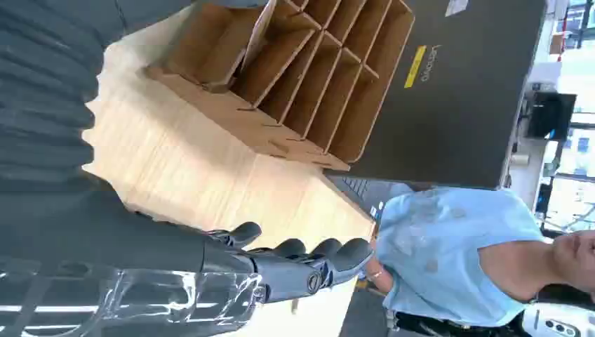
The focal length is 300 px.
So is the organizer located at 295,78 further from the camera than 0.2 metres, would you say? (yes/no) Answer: yes
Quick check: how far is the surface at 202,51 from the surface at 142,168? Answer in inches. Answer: approximately 4.6 inches
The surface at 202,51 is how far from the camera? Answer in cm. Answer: approximately 26.9 centimetres
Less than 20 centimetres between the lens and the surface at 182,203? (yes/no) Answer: no
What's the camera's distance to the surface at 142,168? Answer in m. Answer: approximately 0.262 metres
